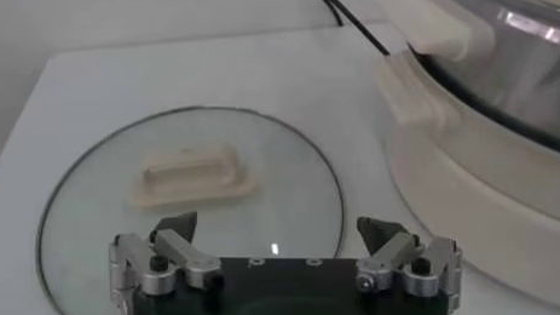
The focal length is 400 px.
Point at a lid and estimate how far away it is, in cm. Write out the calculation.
Location: (277, 218)
Edges: (38, 274), (319, 152)
Size in pixels = √((319 - 38)² + (274 - 152)²) = 306 px
Real size ≈ 27.9 cm
Distance from the camera = focal length × real size / size in pixels = 400 × 27.9 / 306 = 36.5 cm
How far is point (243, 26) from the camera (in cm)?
60.6
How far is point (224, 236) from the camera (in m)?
0.346
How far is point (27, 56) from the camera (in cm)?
58.0
